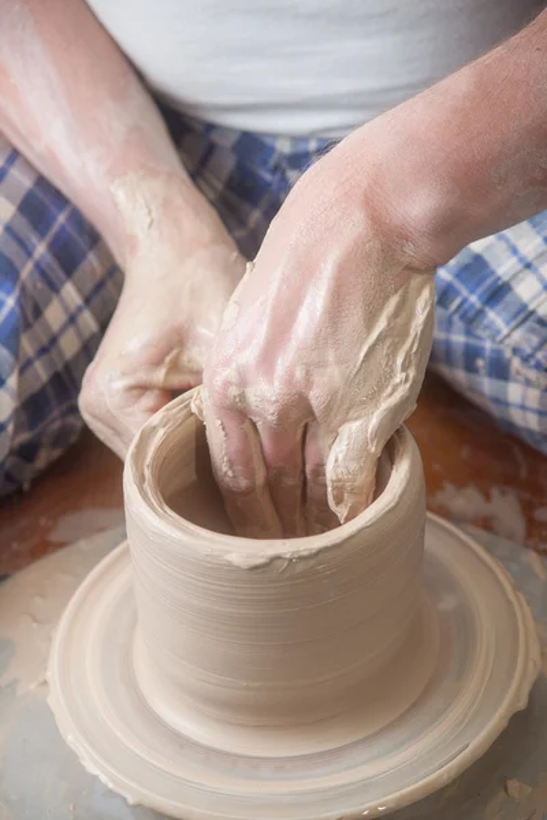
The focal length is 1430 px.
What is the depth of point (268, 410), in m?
0.665
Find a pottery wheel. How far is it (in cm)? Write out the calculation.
Position in the image: (316, 779)
Endpoints: (62, 730), (534, 677)
Size in pixels = sqrt((534 - 62)^2 + (730 - 677)^2) = 475 px
Actual size ≈ 22.9 cm
Distance = focal length * actual size / size in pixels = 1430 * 22.9 / 475 = 68.9 cm
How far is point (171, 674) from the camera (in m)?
0.691
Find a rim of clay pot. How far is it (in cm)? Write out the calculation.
Position in the image: (244, 545)
Endpoints: (123, 483), (424, 510)
Size in pixels = sqrt((424 - 123)^2 + (510 - 483)^2) = 302 px
Actual size ≈ 14.0 cm
Distance = focal length * actual size / size in pixels = 1430 * 14.0 / 302 = 66.3 cm
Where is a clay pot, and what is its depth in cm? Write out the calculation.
Position in the image: (270, 602)
Endpoints: (127, 511), (415, 692)
Size in pixels = sqrt((415 - 127)^2 + (692 - 511)^2) = 340 px
Actual size ≈ 15.6 cm
Distance = focal length * actual size / size in pixels = 1430 * 15.6 / 340 = 65.6 cm
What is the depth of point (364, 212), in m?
0.655
